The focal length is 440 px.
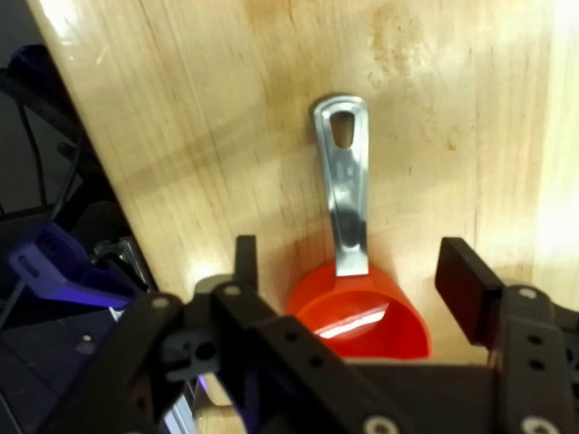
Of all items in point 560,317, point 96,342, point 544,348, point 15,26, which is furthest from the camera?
point 15,26

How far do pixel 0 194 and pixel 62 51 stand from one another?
110.6 centimetres

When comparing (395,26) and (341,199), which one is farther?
(341,199)

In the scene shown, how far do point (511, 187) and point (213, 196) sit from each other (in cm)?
13.1

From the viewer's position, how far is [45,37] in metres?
0.16

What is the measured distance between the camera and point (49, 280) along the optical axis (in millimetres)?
234

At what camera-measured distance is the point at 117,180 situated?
19.0 cm

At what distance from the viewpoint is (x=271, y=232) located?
0.20 metres

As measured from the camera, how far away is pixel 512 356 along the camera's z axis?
0.299ft

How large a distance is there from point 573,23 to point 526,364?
0.14 m

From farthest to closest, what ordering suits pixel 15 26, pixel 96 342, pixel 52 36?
pixel 15 26
pixel 96 342
pixel 52 36

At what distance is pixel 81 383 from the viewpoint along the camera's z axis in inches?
3.34

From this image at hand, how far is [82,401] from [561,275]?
0.731 ft

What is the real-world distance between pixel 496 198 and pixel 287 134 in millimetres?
97

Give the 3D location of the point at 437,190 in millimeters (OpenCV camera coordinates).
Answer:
(65, -12, 197)

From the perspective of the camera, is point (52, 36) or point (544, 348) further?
point (52, 36)

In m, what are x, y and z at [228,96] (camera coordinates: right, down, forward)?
(-0.024, -0.048, 0.174)

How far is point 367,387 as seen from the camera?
3.09 inches

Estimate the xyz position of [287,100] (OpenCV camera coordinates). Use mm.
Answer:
(-1, -46, 176)

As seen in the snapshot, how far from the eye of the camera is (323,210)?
0.657 feet

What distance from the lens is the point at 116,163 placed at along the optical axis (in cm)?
18.6

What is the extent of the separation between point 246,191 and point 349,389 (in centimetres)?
12.8

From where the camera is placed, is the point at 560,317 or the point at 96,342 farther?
the point at 96,342
